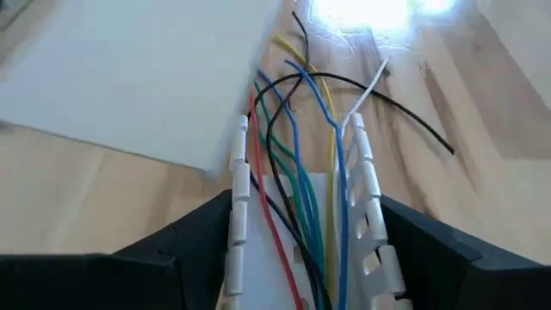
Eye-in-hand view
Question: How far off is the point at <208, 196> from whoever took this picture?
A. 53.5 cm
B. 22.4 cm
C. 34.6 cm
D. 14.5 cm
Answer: D

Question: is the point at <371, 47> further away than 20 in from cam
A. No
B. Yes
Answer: A

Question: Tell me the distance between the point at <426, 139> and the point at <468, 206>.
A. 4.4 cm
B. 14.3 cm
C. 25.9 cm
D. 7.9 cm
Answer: A

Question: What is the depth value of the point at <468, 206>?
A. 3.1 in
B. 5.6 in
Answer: B

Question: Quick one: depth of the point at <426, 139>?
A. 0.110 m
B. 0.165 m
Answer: B

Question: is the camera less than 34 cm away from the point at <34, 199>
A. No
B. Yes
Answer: B

